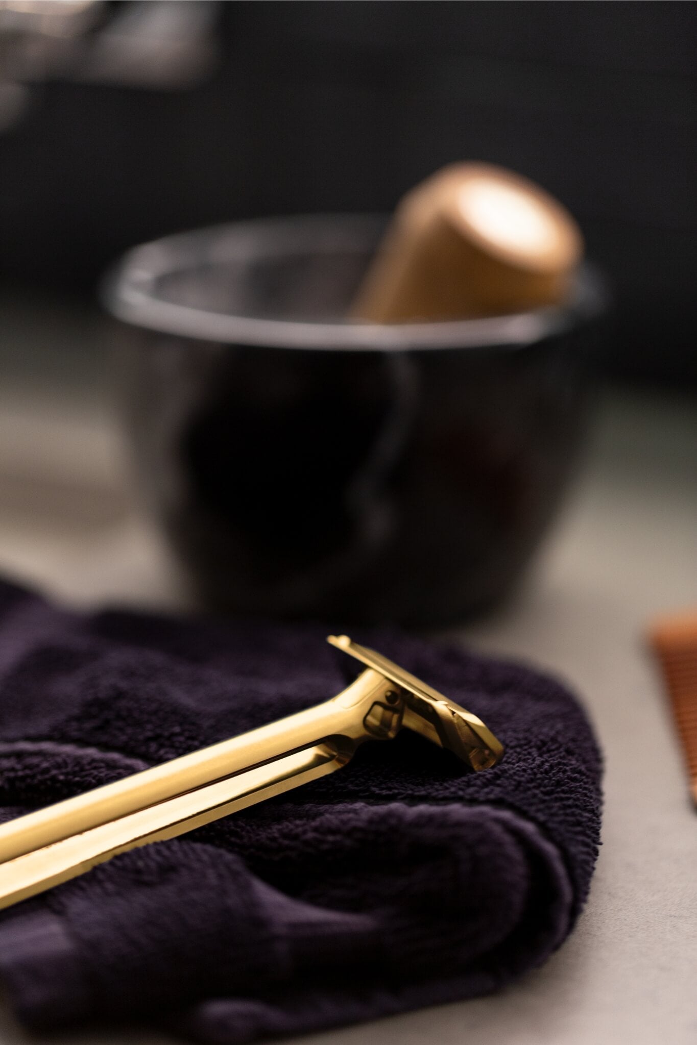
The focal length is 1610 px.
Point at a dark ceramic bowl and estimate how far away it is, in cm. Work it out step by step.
Position in the image: (344, 425)
Opposite edges: (105, 300), (557, 505)
Size in the image = √((557 - 105)² + (505 - 300)²) = 496 px
Actual size ≈ 10.7 cm
Distance = focal length · actual size / size in the image = 1610 · 10.7 / 496 = 34.7 cm
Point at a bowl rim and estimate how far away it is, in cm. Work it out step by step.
Position in the image: (313, 336)
Opposite edges: (109, 273), (598, 315)
Size in the image = √((598 - 109)² + (315 - 273)²) = 491 px
Actual size ≈ 10.8 cm
Distance = focal length · actual size / size in the image = 1610 · 10.8 / 491 = 35.4 cm
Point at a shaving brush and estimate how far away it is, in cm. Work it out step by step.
Position in the image: (471, 249)
Opposite edges: (358, 289), (574, 222)
Size in the image = √((574 - 358)² + (289 - 222)²) = 226 px
Actual size ≈ 5.1 cm
Distance = focal length · actual size / size in the image = 1610 · 5.1 / 226 = 36.3 cm
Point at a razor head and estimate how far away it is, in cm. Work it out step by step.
Position in the image: (432, 711)
Opposite edges: (329, 636), (497, 763)
Size in the image = √((497 - 329)² + (763 - 636)²) = 211 px
Actual size ≈ 3.5 cm
Distance = focal length · actual size / size in the image = 1610 · 3.5 / 211 = 26.7 cm
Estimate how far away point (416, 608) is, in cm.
36.1
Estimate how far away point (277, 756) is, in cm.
26.5
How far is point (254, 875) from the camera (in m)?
0.261
